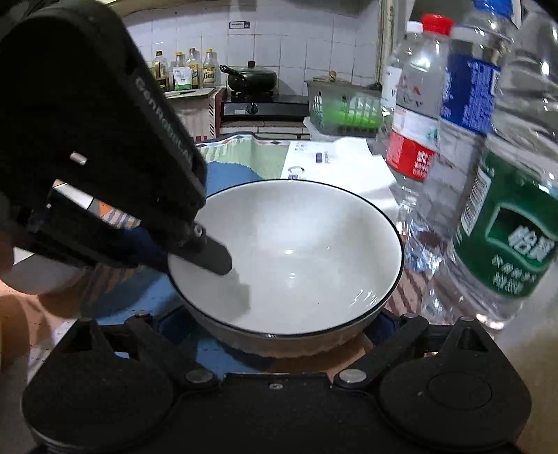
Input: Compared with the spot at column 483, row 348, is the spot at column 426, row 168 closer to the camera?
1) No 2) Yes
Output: 1
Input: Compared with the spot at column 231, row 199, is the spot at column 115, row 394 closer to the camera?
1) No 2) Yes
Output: 2
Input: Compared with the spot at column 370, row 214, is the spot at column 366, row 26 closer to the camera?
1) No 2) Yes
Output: 1
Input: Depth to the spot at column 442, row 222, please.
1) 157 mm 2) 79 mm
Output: 1
